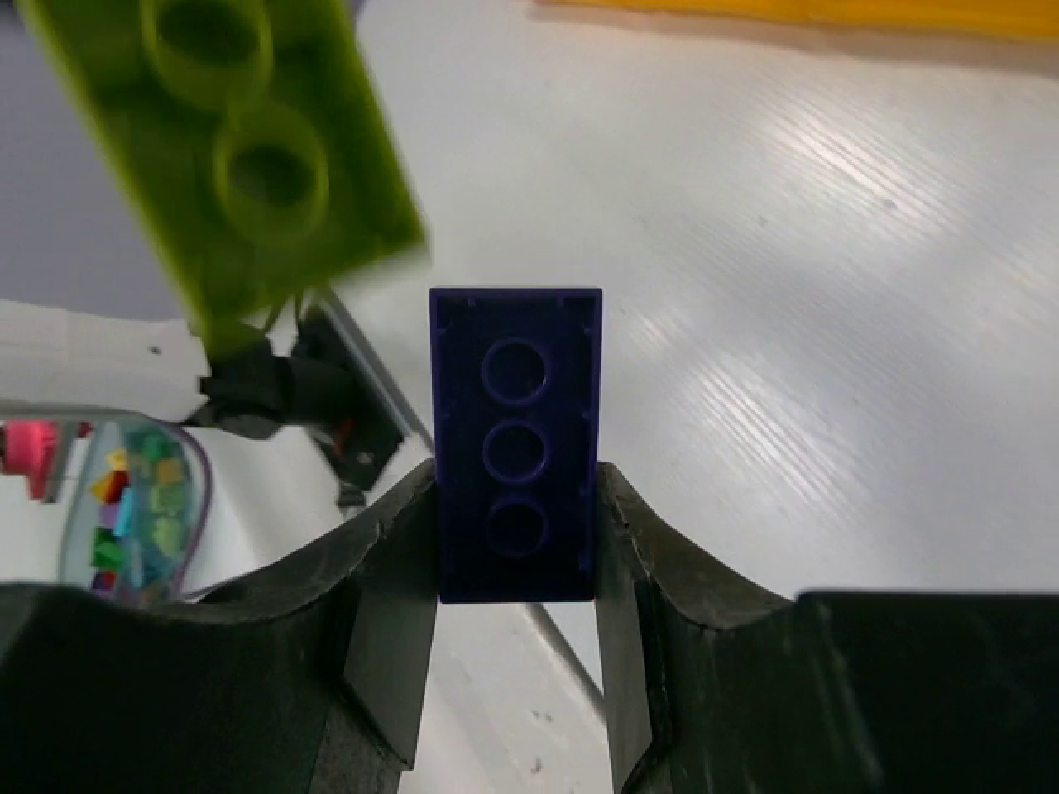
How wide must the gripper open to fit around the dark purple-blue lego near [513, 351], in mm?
31 mm

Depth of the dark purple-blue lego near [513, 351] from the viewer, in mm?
122 mm

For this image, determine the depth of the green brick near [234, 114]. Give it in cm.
7.7 cm

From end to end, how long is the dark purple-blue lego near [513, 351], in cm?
6.3 cm

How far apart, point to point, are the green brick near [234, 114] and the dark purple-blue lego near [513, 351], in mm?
60 mm

